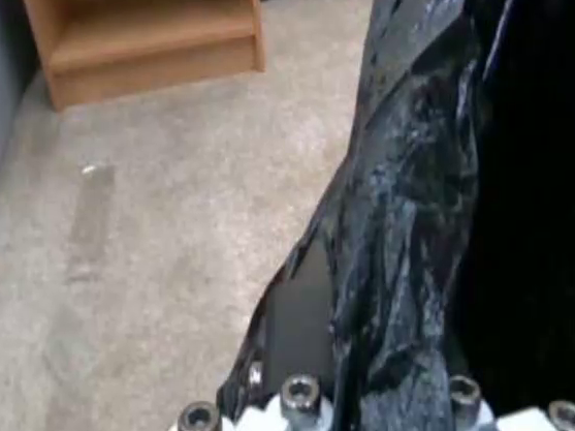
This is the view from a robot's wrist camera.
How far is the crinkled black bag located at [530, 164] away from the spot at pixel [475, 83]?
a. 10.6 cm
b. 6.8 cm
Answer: b
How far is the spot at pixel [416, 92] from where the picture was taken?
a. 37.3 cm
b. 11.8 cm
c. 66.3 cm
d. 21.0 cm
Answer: b
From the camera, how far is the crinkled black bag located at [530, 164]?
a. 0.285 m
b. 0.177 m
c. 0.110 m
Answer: b
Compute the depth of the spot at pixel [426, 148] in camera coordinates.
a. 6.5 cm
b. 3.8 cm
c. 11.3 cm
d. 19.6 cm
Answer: c
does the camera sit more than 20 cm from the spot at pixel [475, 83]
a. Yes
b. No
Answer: b
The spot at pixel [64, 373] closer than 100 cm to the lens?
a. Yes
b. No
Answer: a
